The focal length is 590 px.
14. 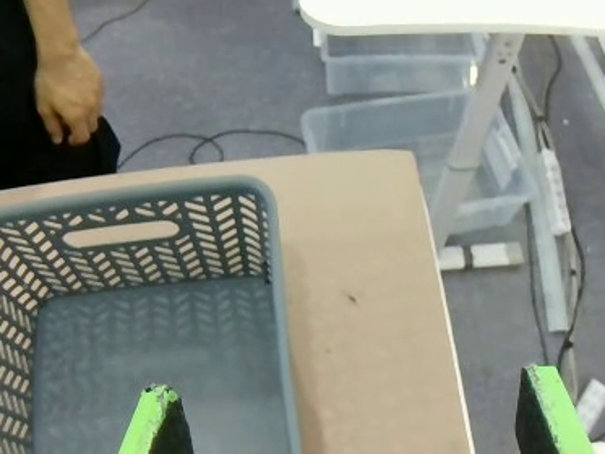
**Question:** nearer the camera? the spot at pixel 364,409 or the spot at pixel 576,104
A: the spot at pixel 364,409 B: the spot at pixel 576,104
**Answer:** A

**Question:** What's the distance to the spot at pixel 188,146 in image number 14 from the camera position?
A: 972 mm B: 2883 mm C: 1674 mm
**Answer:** C

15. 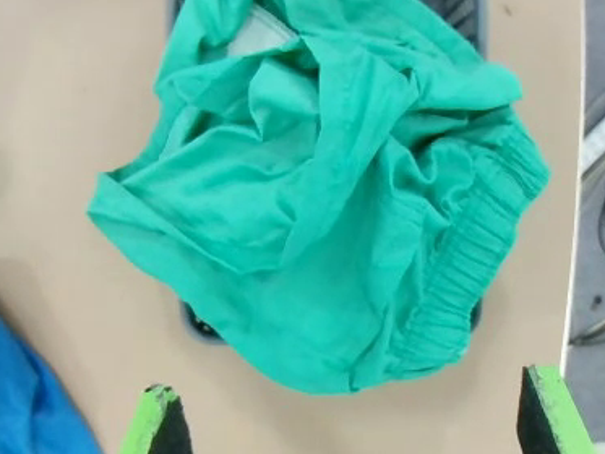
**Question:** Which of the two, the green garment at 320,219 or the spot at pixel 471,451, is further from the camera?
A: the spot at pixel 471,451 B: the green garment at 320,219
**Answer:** A

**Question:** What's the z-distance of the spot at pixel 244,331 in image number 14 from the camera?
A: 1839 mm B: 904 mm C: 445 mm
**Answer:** C

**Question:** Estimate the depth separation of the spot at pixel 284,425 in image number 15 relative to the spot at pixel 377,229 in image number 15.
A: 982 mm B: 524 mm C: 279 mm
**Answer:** C

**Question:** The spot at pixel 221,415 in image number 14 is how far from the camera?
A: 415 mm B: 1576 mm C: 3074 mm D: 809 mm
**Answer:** A

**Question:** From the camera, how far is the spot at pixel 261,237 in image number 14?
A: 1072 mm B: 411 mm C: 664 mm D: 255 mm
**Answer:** B

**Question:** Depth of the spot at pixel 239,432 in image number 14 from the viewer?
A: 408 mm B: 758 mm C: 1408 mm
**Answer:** A

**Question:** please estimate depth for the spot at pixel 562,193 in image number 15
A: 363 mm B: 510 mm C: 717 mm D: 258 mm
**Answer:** B

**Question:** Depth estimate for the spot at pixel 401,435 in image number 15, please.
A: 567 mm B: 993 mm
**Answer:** A

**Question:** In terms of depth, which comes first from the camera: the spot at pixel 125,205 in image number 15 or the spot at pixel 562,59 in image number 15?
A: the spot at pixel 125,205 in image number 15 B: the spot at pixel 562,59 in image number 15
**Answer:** A

